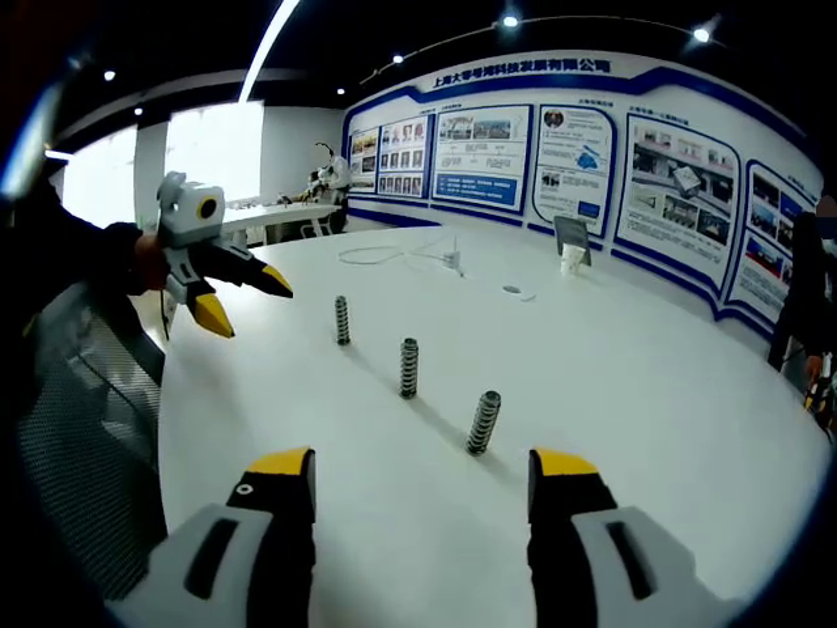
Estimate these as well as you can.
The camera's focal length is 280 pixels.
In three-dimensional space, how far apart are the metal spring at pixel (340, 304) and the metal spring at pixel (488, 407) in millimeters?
~201 mm
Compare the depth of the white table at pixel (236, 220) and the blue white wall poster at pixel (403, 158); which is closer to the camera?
the white table
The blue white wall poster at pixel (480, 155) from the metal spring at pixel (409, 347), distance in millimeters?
~2692 mm
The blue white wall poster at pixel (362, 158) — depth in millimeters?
~3783 mm
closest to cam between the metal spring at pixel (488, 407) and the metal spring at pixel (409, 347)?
the metal spring at pixel (488, 407)
